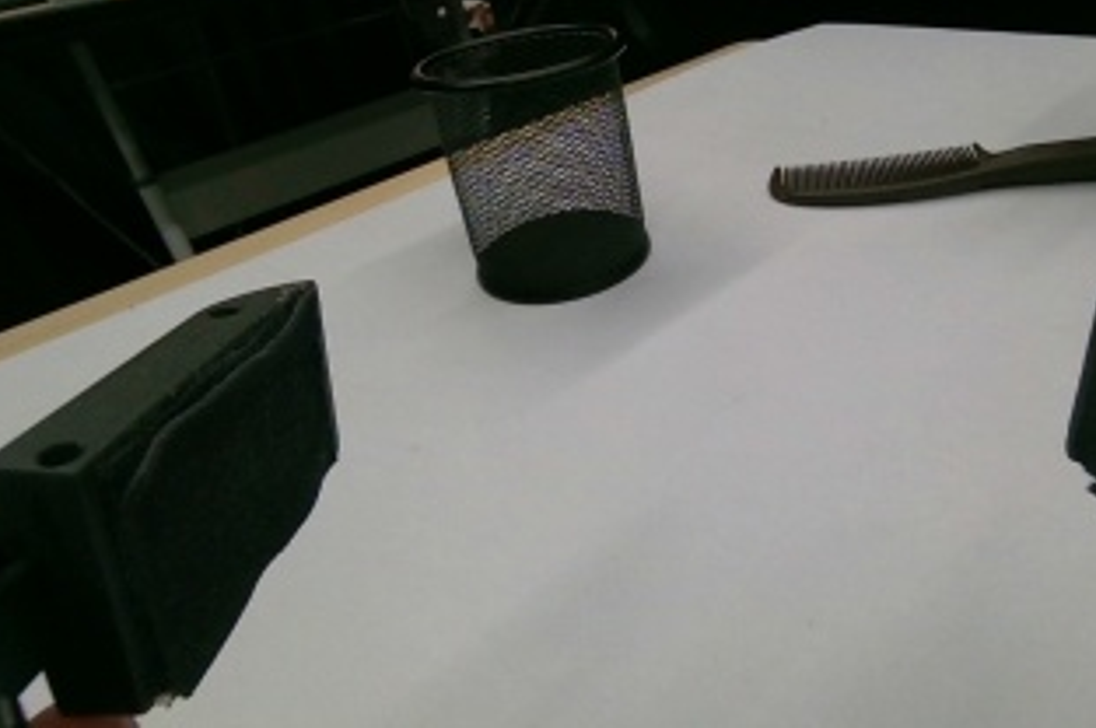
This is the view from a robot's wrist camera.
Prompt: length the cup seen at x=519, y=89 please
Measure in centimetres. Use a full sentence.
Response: At full length, the cup seen at x=519, y=89 measures close to 12.3 cm.

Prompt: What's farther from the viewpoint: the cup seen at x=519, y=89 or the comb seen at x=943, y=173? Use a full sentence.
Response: Between the comb seen at x=943, y=173 and the cup seen at x=519, y=89, the one that lies farther from the camera is the comb.

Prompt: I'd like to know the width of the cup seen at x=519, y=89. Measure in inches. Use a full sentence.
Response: The breadth of the cup seen at x=519, y=89 is about 3.0 in.

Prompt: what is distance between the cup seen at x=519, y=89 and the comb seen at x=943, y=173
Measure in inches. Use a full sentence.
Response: A straight line from the cup seen at x=519, y=89 to the comb seen at x=943, y=173 would be 8.3 in long.

